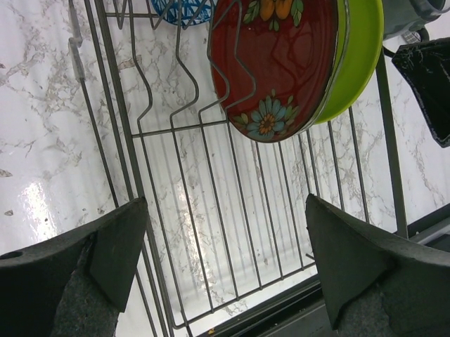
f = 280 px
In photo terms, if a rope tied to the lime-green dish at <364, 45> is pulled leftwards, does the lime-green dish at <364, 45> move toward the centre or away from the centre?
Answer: Toward the centre.
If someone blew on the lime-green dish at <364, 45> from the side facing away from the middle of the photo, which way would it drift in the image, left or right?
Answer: Left.
